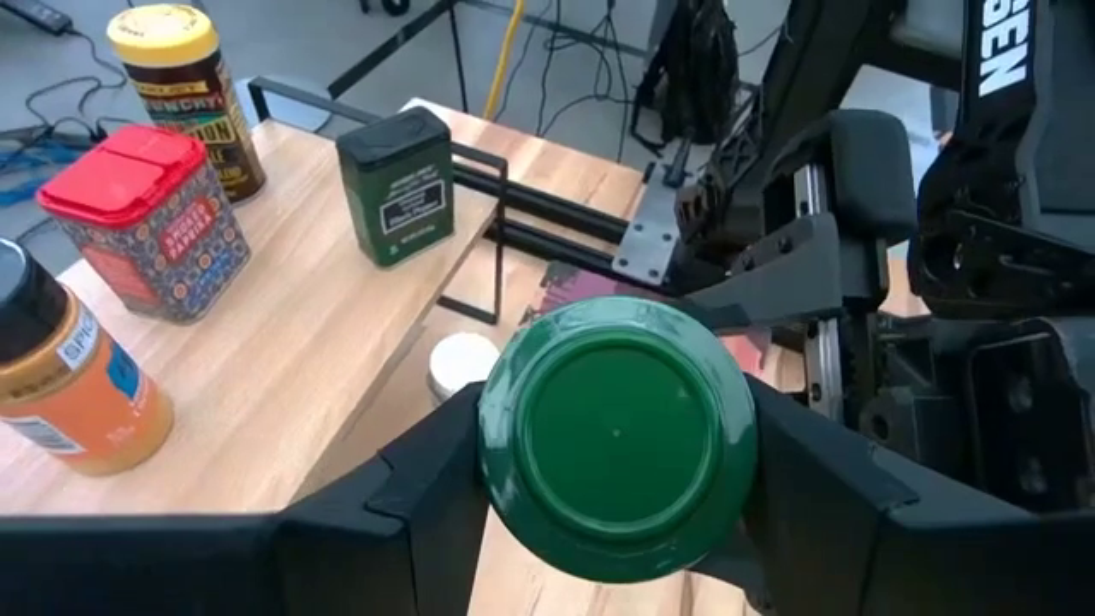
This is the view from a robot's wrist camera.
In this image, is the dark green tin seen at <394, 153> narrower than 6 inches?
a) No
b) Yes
b
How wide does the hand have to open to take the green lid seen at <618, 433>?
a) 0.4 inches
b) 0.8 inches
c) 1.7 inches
c
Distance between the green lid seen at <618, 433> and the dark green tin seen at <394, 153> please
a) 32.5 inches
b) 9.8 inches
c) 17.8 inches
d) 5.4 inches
b
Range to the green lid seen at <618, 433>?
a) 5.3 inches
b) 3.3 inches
b
